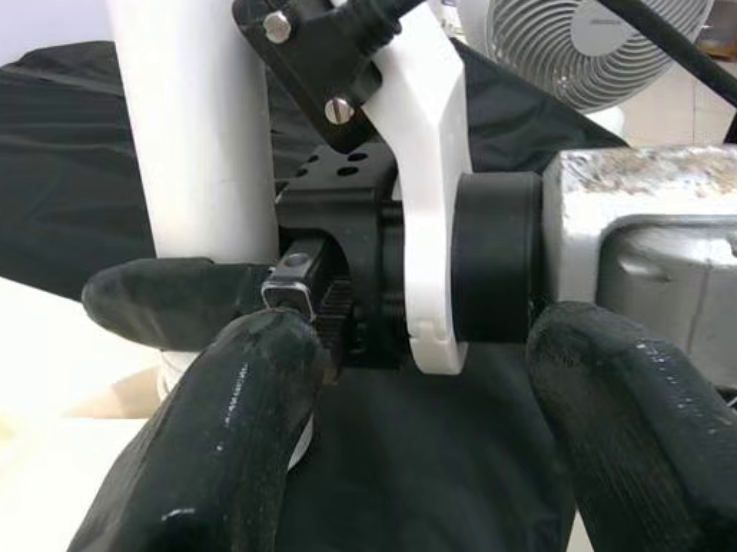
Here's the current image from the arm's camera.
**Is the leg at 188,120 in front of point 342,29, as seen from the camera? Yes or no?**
no

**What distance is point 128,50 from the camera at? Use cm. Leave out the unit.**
13.4

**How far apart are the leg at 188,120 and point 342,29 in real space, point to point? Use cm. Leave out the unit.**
4.8

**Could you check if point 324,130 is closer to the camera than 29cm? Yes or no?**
yes

